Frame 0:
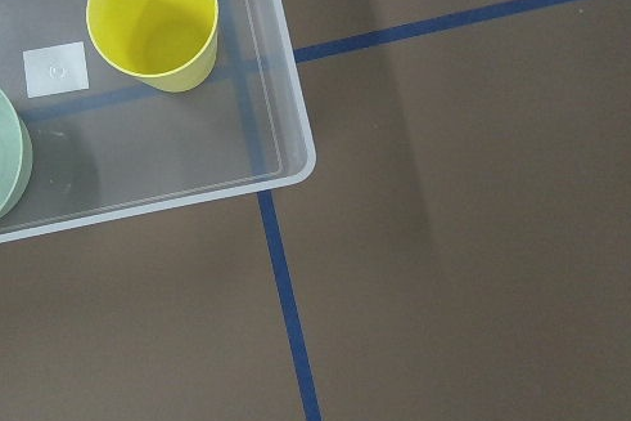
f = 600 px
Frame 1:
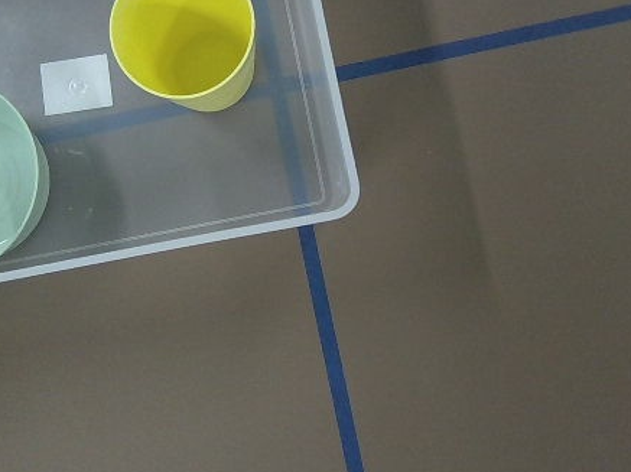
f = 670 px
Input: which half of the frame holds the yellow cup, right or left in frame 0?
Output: left
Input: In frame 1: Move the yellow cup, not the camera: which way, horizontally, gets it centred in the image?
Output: right
